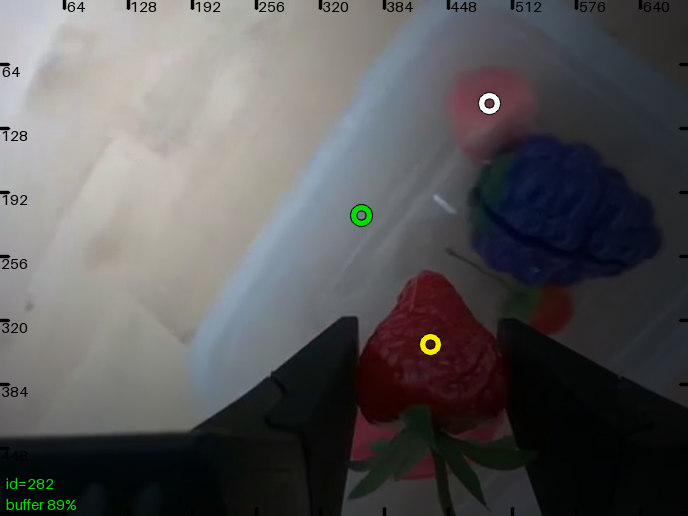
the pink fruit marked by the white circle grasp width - 0.03 meters
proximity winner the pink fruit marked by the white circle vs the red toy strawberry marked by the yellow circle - The red toy strawberry
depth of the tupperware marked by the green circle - 0.19 meters
